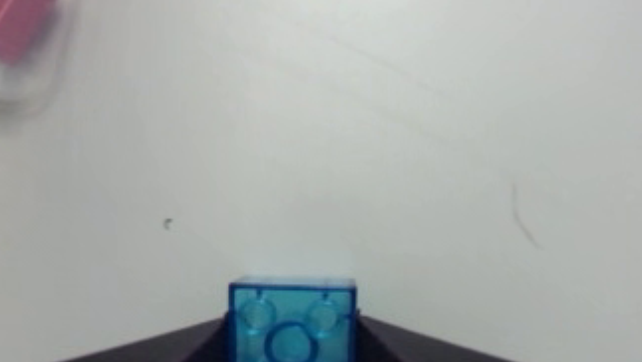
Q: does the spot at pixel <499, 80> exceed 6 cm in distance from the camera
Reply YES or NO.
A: YES
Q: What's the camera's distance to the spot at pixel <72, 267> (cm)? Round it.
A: Roughly 13 cm
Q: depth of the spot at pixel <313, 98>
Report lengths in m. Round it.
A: Roughly 0.13 m
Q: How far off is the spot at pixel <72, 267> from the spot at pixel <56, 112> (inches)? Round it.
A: Roughly 2 in
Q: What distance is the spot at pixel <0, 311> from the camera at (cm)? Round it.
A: Roughly 12 cm
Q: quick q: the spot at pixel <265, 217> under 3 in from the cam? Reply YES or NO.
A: NO
